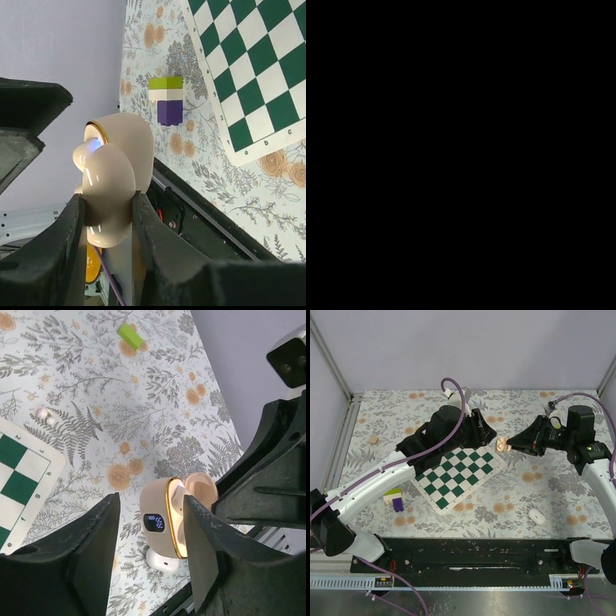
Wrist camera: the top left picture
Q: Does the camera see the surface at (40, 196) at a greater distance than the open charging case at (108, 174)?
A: yes
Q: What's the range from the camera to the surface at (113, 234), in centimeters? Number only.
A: 14.4
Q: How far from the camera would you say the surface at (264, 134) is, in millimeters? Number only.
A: 438
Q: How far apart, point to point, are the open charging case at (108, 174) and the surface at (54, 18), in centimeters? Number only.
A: 73.5
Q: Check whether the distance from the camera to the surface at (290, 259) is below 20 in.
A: yes
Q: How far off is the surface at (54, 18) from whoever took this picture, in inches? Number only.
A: 29.9
